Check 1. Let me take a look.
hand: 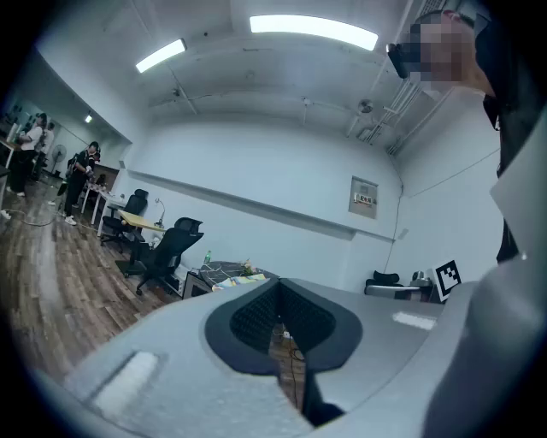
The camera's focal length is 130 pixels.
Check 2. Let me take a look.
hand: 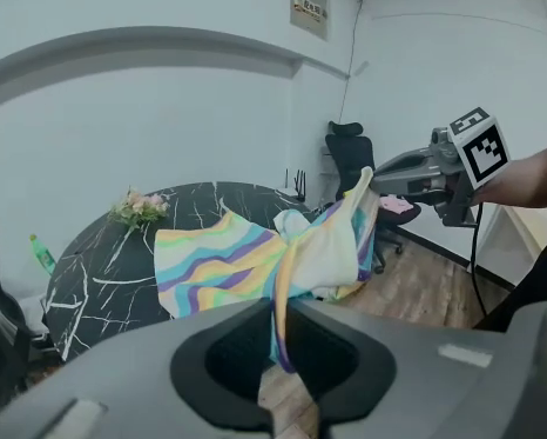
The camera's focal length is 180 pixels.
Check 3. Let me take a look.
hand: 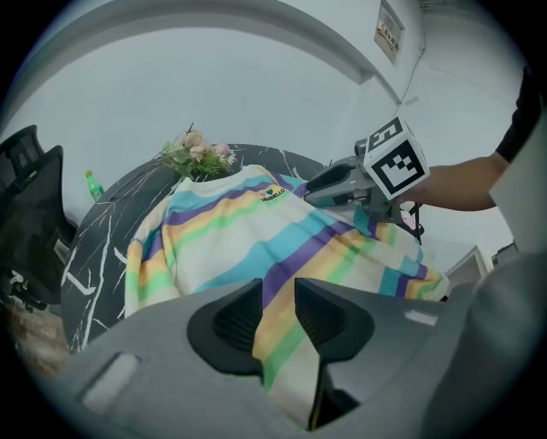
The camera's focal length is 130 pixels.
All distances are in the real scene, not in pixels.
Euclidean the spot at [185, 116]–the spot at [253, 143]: 0.44 m
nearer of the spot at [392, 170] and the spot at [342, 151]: the spot at [392, 170]
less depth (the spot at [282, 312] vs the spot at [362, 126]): the spot at [282, 312]
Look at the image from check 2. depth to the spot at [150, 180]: 0.88 m
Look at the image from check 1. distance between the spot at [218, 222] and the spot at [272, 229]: 0.77 m
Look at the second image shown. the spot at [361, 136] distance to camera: 1.51 m
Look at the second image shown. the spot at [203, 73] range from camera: 0.80 m
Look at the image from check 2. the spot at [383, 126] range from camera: 1.36 m
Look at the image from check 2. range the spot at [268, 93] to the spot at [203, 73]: 0.49 m
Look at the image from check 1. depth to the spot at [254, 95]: 1.62 m
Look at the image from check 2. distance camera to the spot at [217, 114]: 0.97 m
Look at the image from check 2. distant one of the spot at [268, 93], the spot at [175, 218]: the spot at [268, 93]
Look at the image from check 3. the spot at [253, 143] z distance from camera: 0.79 m
